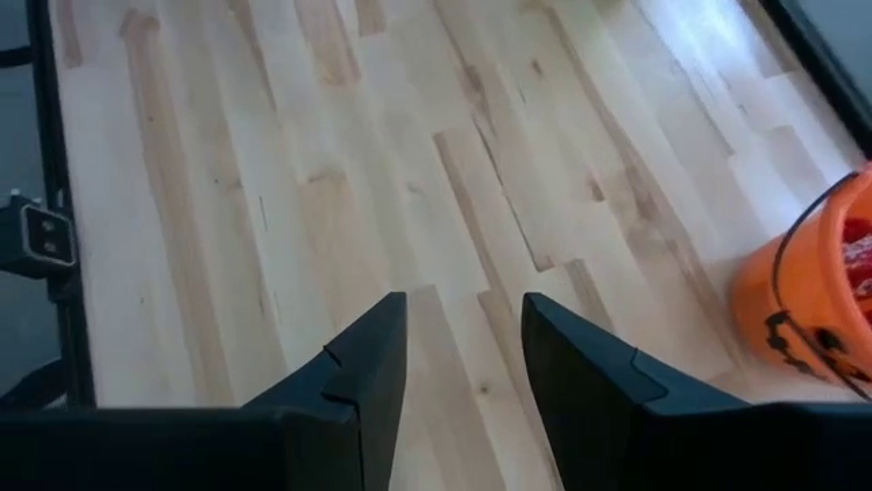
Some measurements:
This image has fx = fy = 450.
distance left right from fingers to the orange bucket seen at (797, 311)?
Right: 22.7 cm
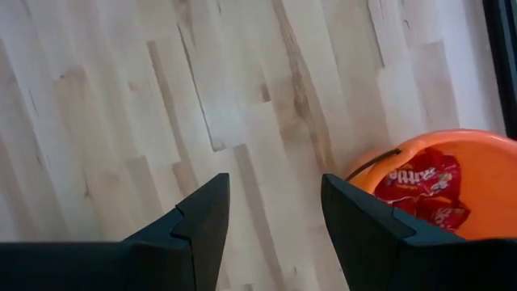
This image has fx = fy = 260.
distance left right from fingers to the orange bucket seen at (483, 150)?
Right: 17.4 cm
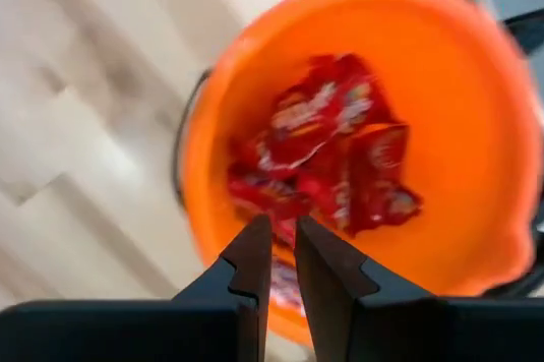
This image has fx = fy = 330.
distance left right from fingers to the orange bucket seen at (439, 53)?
Right: 7.8 cm
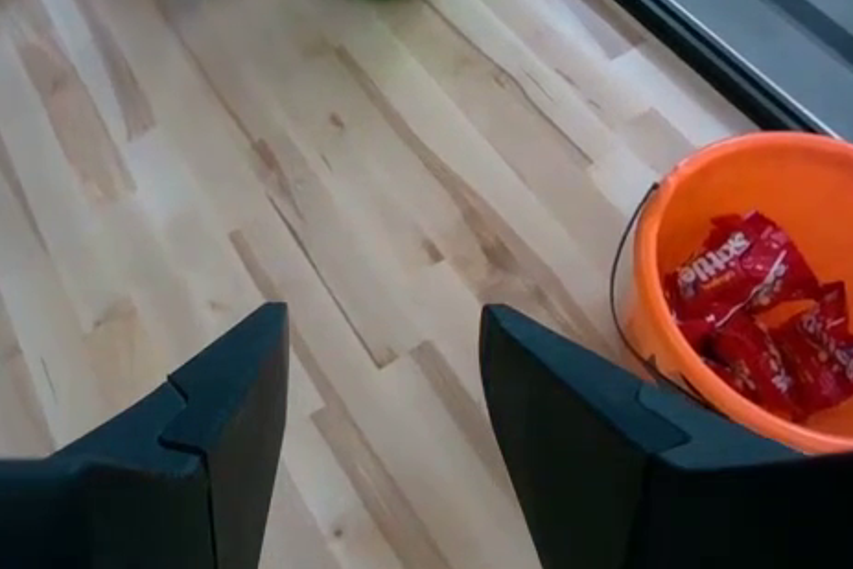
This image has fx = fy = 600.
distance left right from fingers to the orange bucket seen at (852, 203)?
Right: 27.0 cm
